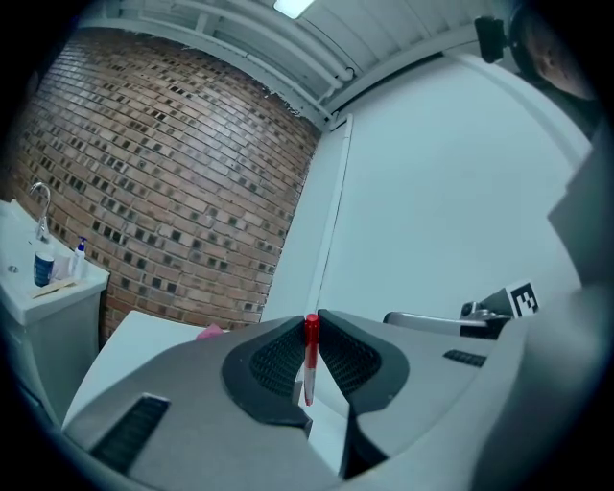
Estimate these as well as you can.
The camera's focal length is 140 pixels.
Looking at pixel 368,330 and pixel 317,128, the camera sits closer to pixel 368,330.
Measured point to point, pixel 317,240 and pixel 357,338 are 616 millimeters apart.
In camera coordinates, pixel 317,240 has a depth of 678 millimeters.
Seen from the camera, pixel 203,318 lies at a depth of 590 millimeters.
Looking through the camera, pixel 233,224 is about 719 millimeters away.
Relative to the camera, pixel 357,338 sits at a depth of 67 millimeters.
Pixel 325,187 appears at a camera distance of 797 millimeters.
